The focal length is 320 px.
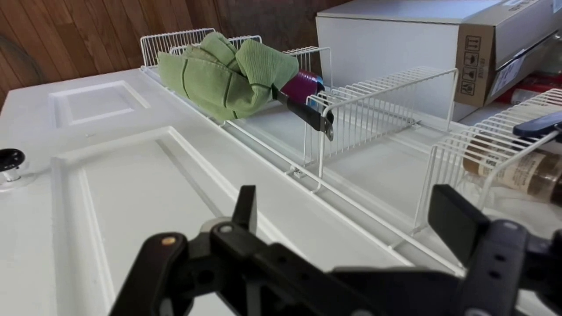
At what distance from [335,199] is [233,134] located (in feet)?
0.92

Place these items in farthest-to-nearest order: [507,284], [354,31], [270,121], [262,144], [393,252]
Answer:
[354,31] → [270,121] → [262,144] → [393,252] → [507,284]

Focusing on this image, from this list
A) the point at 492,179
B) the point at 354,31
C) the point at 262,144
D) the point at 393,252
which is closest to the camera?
the point at 492,179

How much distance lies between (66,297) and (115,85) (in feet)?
2.90

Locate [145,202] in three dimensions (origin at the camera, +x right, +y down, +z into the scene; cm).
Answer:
(-19.5, 5.9, 45.5)

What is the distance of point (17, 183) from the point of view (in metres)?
0.51

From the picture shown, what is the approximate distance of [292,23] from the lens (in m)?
1.56

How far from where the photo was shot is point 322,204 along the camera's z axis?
0.41 meters

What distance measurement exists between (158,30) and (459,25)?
1081 mm

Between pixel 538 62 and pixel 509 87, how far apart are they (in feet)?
0.64

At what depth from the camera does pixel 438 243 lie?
13.61 inches

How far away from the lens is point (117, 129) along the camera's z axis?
0.69 metres

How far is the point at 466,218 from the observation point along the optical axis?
0.419 feet

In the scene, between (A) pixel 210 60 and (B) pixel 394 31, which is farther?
(B) pixel 394 31

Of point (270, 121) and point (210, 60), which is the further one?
point (270, 121)

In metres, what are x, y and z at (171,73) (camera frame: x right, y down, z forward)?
(-0.210, -0.163, 0.603)

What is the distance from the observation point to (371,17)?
1338 mm

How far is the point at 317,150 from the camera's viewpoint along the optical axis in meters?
0.55

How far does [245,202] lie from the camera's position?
0.14 metres

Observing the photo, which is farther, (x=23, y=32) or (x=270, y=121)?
(x=23, y=32)

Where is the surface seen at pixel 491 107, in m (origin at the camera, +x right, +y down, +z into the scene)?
(0.754, -0.190, 1.166)

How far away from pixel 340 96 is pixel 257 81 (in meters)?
0.20

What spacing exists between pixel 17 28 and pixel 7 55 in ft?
0.31
